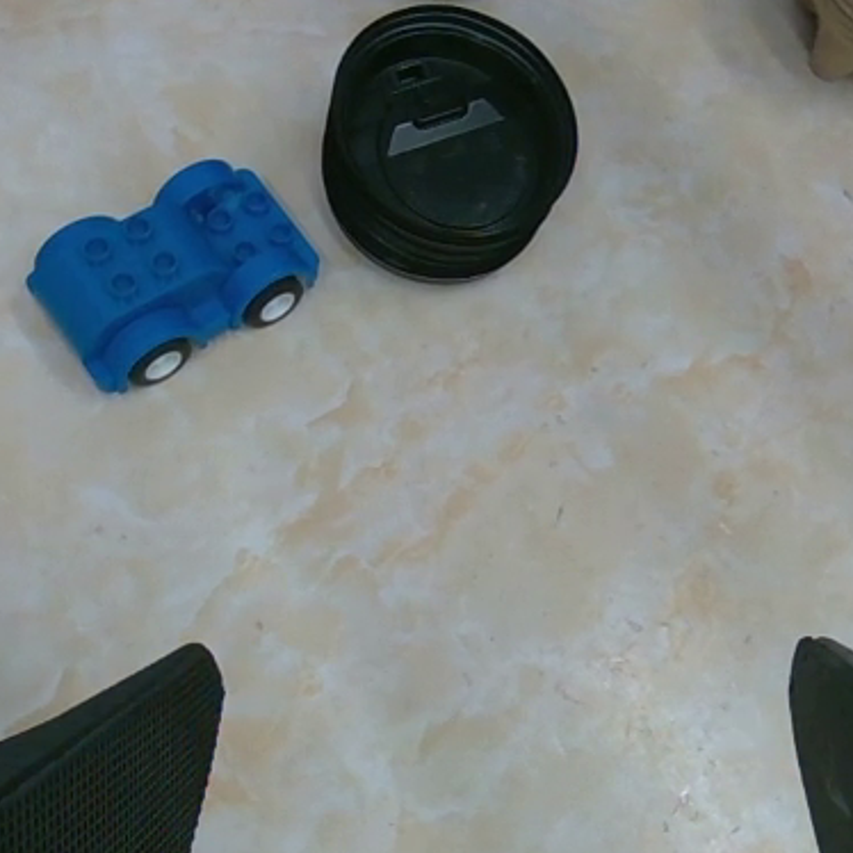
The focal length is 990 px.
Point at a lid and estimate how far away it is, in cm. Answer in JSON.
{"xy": [450, 112], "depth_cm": 37.3}
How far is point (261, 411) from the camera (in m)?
0.374
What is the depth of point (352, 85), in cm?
35.5
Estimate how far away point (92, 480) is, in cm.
35.3
